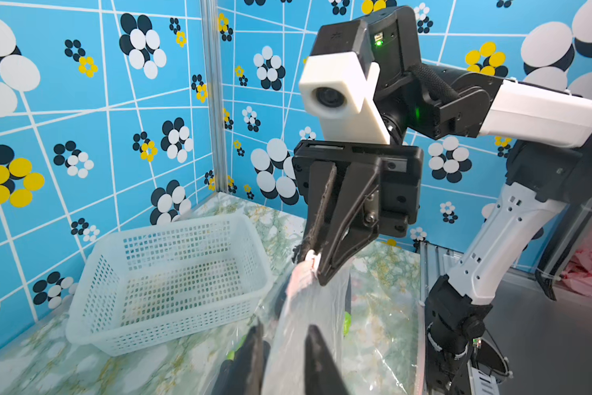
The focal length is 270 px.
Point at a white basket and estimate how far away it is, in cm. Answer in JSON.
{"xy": [174, 279], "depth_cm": 65.8}
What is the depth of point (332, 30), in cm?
16.3
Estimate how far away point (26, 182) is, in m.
0.507
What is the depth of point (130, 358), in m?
0.499
